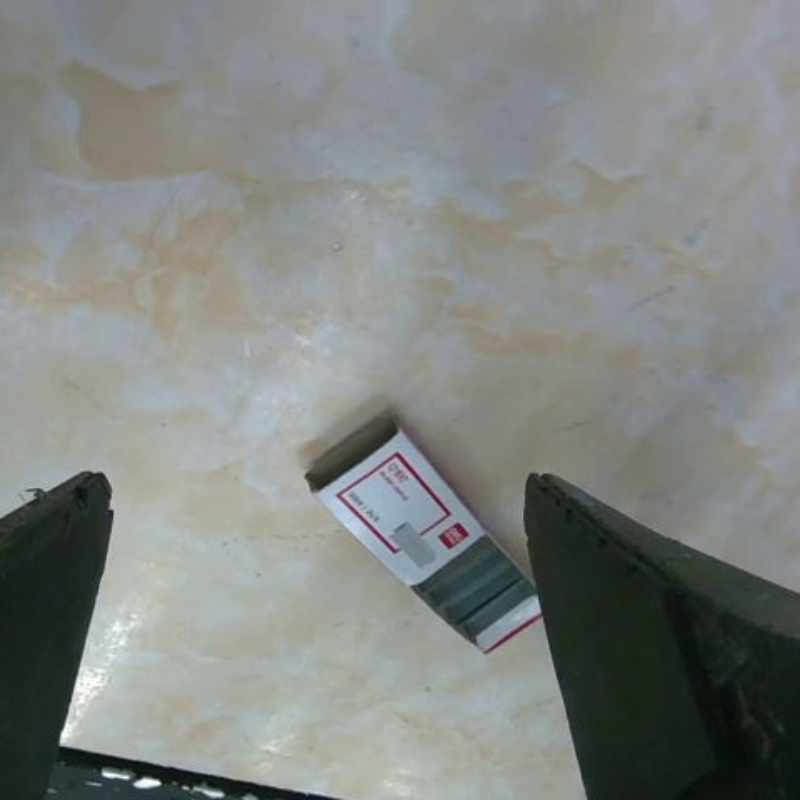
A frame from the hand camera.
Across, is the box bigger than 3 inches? no
